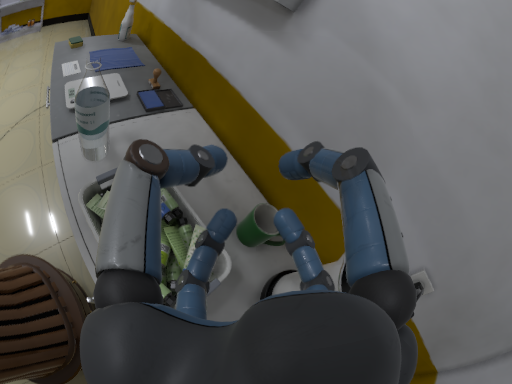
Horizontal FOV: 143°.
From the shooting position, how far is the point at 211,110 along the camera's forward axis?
2.128 feet

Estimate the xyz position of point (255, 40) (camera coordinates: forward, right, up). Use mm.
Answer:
(445, -1, 406)

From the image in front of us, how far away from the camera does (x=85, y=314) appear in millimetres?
559

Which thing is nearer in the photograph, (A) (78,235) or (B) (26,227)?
(A) (78,235)

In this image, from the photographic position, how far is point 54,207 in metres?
0.824

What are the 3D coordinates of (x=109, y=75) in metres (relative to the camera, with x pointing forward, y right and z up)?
(0.531, -0.537, 0.427)

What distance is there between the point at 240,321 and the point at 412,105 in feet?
1.444

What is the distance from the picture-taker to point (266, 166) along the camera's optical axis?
1.919ft

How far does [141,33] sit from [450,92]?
1.370m

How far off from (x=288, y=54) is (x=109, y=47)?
902 mm

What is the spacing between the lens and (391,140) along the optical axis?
344 mm

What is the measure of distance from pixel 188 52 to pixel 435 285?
3.555 ft

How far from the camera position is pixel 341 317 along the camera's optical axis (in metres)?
0.027

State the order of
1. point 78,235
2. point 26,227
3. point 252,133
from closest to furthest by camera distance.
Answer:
1. point 78,235
2. point 252,133
3. point 26,227

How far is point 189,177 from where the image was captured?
0.111 metres

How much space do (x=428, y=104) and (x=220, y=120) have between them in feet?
1.912

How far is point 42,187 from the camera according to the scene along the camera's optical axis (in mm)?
813

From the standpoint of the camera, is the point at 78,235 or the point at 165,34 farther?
the point at 165,34

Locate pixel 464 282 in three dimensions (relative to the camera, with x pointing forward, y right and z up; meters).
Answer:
(0.284, 0.522, -0.227)

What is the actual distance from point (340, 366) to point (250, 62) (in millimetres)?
600

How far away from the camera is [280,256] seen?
53.1cm

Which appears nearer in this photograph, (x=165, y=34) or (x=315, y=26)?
(x=315, y=26)

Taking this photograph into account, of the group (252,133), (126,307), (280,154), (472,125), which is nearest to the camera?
(126,307)
